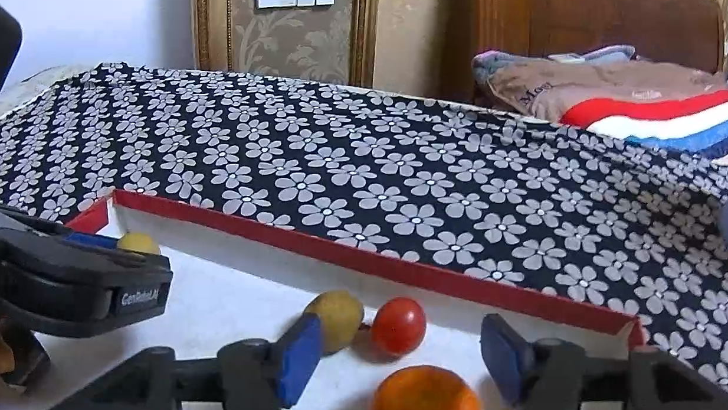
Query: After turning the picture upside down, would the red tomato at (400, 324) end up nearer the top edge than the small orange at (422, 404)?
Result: no
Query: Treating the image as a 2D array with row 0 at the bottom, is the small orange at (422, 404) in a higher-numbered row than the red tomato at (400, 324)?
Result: no
